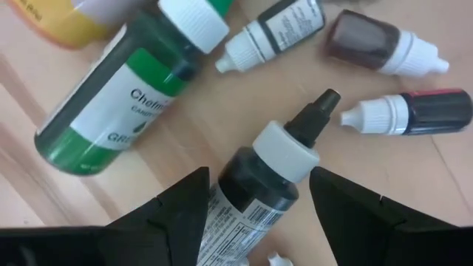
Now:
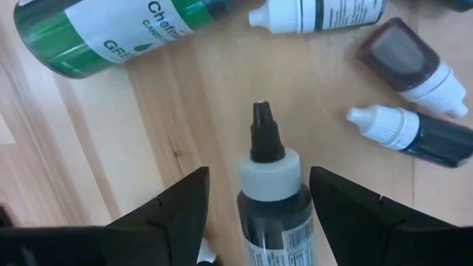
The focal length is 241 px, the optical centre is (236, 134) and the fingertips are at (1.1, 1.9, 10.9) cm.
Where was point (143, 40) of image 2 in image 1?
[138, 121]
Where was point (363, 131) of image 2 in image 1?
[360, 129]
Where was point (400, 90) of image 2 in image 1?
[377, 67]
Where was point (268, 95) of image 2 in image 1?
[262, 121]
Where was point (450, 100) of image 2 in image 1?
[426, 61]
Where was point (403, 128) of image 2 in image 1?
[394, 114]
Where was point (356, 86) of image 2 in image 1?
[339, 82]
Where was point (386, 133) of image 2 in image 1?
[381, 123]
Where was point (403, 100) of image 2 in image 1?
[384, 76]
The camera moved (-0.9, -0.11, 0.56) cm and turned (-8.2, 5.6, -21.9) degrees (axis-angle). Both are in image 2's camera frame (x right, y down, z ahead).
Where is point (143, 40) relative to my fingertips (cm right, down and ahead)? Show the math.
In image 1: (138, 121)
Lens distortion: small
With the camera's turn undone = (138, 121) rotated by (8.2, -5.6, 21.9) degrees = (126, 42)
Shift in x = 126 − 143 = -17 px
Pixels from centre = 126 − 236 = -110 px
Depth = (focal length × move right − pixels from centre × move ahead) / shift = (241 × (-0.9) − (-110) × 0.56) / (-17) = (-216.9 − (-61.6)) / (-17) = -155.3 / (-17) = 9.1 cm
Right of the camera = (x − centre x) × depth / focal length = (143 − 236) × 9.1 / 241 = -3.5 cm
Down from the camera = (y − centre y) × depth / focal length = (40 − 134) × 9.1 / 241 = -3.5 cm
From the fingertips = (right, down, depth) − fingertips = (-3.5, -3.5, 9.1) − (1.1, 1.9, 10.9) = (-4.6, -5.4, -1.8) cm
Would the fingertips close on that exact spot? no
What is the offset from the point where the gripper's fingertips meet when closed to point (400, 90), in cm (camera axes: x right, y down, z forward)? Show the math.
In image 1: (377, 67)
Lens distortion: small
With the camera's turn undone = (377, 67) rotated by (8.2, -5.6, 21.9) degrees = (372, 87)
Shift in x = 372 − 400 = -28 px
Pixels from centre = 372 − 236 = 136 px
Depth = (focal length × move right − pixels from centre × move ahead) / shift = (241 × (-0.9) − 136 × 0.56) / (-28) = (-216.9 − 76.16) / (-28) = -293.06 / (-28) = 10.5 cm
Right of the camera = (x − centre x) × depth / focal length = (400 − 236) × 10.5 / 241 = 7.1 cm
Down from the camera = (y − centre y) × depth / focal length = (90 − 134) × 10.5 / 241 = -1.9 cm
From the fingertips = (right, down, depth) − fingertips = (7.1, -1.9, 10.5) − (1.1, 1.9, 10.9) = (6.0, -3.8, -0.4) cm
Would the fingertips close on that exact spot? no
